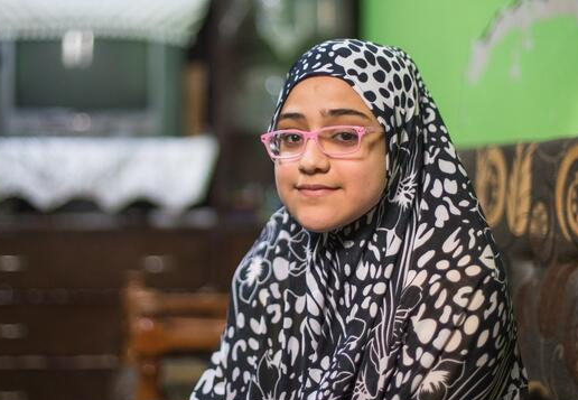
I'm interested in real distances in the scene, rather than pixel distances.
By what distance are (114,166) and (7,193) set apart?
43 cm

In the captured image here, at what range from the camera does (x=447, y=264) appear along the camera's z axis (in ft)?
3.96

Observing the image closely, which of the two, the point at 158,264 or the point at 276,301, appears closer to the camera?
the point at 276,301

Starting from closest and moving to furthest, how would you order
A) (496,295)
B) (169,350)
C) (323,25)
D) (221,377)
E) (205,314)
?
(496,295), (221,377), (169,350), (205,314), (323,25)

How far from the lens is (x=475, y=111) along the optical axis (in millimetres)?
2301

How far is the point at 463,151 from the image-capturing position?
208cm

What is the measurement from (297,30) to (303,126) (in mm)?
2298

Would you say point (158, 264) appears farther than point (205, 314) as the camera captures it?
Yes

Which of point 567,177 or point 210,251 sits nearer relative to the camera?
point 567,177

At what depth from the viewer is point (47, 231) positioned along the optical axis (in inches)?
141

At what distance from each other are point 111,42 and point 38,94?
0.36 m

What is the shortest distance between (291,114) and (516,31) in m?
0.87

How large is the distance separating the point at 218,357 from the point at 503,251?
2.05ft

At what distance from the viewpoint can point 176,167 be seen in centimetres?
368

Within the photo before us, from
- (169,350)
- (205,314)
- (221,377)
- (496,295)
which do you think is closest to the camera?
(496,295)

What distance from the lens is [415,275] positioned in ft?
3.99

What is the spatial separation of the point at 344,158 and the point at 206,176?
251 centimetres

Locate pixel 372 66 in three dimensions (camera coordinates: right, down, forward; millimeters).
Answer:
(115, -184, 1293)

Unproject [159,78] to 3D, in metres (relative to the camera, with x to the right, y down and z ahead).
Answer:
(-0.53, -0.49, 3.79)

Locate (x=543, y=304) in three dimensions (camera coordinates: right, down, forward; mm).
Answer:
(431, 176, 1589)

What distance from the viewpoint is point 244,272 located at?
148cm

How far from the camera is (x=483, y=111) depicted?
2244 mm

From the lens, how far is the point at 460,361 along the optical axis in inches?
45.9
